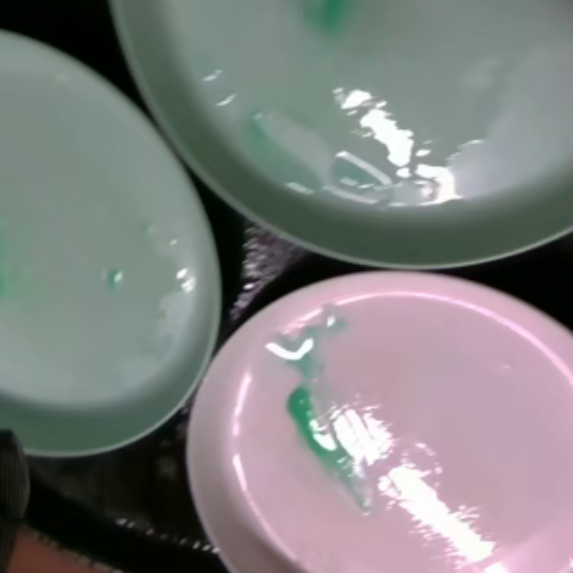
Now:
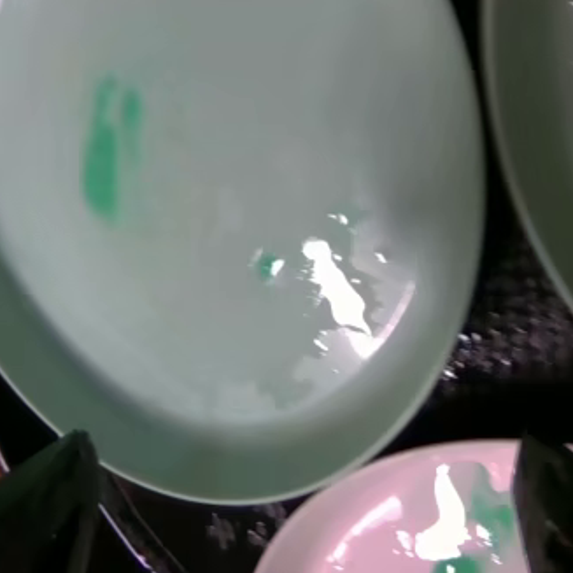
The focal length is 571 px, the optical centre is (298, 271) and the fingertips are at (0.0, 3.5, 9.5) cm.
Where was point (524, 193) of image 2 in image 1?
[217, 179]
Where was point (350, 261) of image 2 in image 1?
[156, 252]
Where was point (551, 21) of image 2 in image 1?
[191, 93]
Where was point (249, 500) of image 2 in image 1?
[160, 421]
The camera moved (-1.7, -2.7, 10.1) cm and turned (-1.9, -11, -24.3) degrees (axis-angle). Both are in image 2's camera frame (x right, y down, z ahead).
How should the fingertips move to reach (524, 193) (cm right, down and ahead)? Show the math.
In image 1: (217, 179)
Lens distortion: small
Corrected for the turn = (217, 179) rotated by (1.9, 11, 24.3) degrees = (373, 158)
Disparity in x = 373 − 524 = -151 px
Pixels from centre = 373 − 298 = 75 px
Depth = (focal length × move right − pixels from centre × move ahead) ÷ disparity = (571 × (-1.7) − 75 × 10.1) ÷ (-151) = (-970.7 − 757.5) ÷ (-151) = -1728.2 ÷ (-151) = 11.4 cm
Right of the camera = (x − centre x) × depth ÷ focal length = (524 − 298) × 11.4 ÷ 571 = 4.5 cm
Down from the camera = (y − centre y) × depth ÷ focal length = (193 − 271) × 11.4 ÷ 571 = -1.6 cm
From the fingertips = (right, down, depth) − fingertips = (4.5, -1.6, 11.4) − (0.0, 3.5, 9.5) = (4.5, -5.1, 1.9) cm
Would closing now pinch that exact spot? no
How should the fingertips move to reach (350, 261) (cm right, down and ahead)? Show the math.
In image 1: (156, 252)
Lens distortion: small
Corrected for the turn = (156, 252) rotated by (1.9, 11, 24.3) degrees = (289, 201)
Disparity in x = 289 − 350 = -61 px
Pixels from centre = 289 − 298 = -9 px
Depth = (focal length × move right − pixels from centre × move ahead) ÷ disparity = (571 × (-1.7) − (-9) × 10.1) ÷ (-61) = (-970.7 − (-90.9)) ÷ (-61) = -879.8 ÷ (-61) = 14.4 cm
Right of the camera = (x − centre x) × depth ÷ focal length = (350 − 298) × 14.4 ÷ 571 = 1.3 cm
Down from the camera = (y − centre y) × depth ÷ focal length = (261 − 271) × 14.4 ÷ 571 = -0.3 cm
From the fingertips = (right, down, depth) − fingertips = (1.3, -0.3, 14.4) − (0.0, 3.5, 9.5) = (1.3, -3.8, 4.9) cm
Would closing now pinch that exact spot? no
